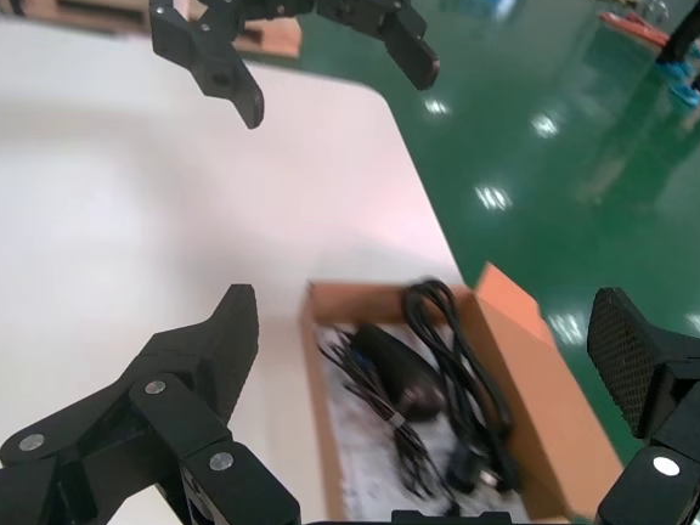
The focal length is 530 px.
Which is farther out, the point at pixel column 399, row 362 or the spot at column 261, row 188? The spot at column 261, row 188.
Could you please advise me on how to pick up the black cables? Gently, without tugging or tangling them.
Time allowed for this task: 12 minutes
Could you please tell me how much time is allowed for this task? 12 minutes
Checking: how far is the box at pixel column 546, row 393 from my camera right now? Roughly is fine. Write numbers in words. Fifty-one centimetres.
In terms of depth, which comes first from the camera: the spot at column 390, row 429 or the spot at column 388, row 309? The spot at column 390, row 429.
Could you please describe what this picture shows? Black gripper fingers frame a white table and an open cardboard box holding black cables and a dark rounded object, with a shiny green floor in the background.
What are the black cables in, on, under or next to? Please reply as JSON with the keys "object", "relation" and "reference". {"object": "black cables", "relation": "in", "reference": "open cardboard box"}
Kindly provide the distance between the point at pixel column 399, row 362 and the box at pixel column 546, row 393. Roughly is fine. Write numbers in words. Sixteen centimetres.
